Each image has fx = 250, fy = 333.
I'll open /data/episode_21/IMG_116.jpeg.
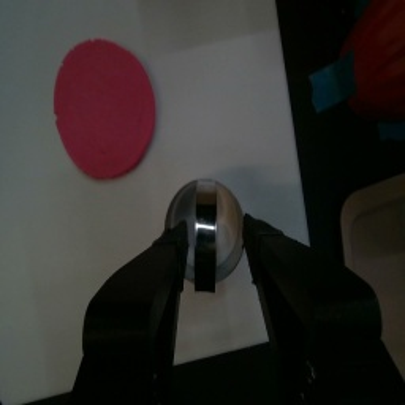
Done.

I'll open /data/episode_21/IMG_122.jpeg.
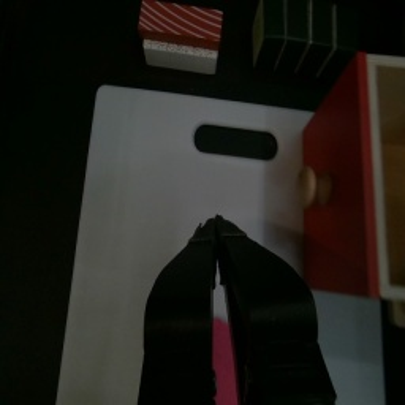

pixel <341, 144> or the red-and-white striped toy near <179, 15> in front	pixel <341, 144>
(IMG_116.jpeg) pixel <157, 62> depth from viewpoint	0.19 m
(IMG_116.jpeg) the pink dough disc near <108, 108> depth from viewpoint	0.19 m
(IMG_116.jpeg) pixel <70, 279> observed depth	0.20 m
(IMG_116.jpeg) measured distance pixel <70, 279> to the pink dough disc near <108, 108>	0.11 m
